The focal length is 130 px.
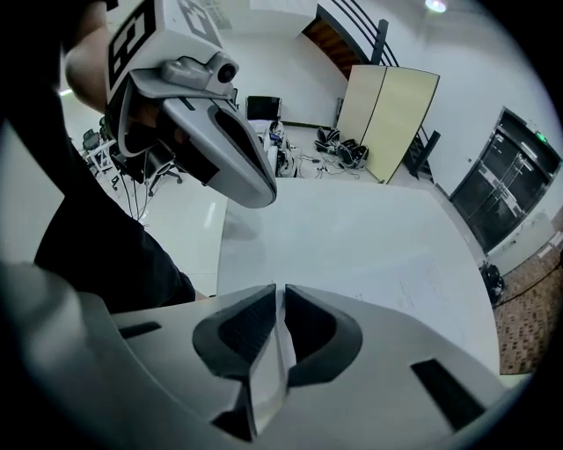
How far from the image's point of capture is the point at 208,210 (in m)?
1.158

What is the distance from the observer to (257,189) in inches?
3.79

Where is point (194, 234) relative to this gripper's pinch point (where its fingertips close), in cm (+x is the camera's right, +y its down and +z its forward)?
(-71.6, 5.1, 88.6)

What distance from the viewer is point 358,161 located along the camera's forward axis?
75.42 inches

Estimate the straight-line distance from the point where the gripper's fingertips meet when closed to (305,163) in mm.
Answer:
2130

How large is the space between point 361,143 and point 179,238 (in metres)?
3.019

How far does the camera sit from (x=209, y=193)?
4.276ft

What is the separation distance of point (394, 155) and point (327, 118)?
9.853 feet

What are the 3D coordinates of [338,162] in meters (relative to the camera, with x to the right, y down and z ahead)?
(0.989, -1.041, 2.092)

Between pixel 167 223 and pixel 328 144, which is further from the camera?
pixel 328 144

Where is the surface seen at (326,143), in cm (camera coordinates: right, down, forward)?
(91.5, -157.8, 237.2)

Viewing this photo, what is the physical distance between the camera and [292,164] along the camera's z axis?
128.4cm

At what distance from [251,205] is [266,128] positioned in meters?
2.683

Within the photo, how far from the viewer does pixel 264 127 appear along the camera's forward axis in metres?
2.532

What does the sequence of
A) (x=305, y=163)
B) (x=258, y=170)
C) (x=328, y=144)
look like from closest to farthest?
1. (x=258, y=170)
2. (x=305, y=163)
3. (x=328, y=144)

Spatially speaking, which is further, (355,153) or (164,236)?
(355,153)

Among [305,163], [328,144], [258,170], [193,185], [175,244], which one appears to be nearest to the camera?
[258,170]

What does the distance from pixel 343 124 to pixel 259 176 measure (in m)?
3.306

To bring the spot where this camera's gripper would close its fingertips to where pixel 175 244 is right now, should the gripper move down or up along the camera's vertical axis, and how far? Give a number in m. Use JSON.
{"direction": "down", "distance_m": 0.137}

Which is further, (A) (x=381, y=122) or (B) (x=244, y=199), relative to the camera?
(A) (x=381, y=122)

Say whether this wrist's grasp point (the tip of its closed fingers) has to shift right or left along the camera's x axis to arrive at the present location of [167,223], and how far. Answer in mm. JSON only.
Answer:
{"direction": "left", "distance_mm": 1072}

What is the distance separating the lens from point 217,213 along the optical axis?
3.758 feet

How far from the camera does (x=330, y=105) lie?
3.124 m

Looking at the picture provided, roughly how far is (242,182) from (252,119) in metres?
3.702

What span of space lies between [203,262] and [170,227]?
0.547 m

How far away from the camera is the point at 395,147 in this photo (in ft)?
4.689

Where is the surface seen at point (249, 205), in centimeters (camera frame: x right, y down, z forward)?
(-2.6, -1.4, 10.6)
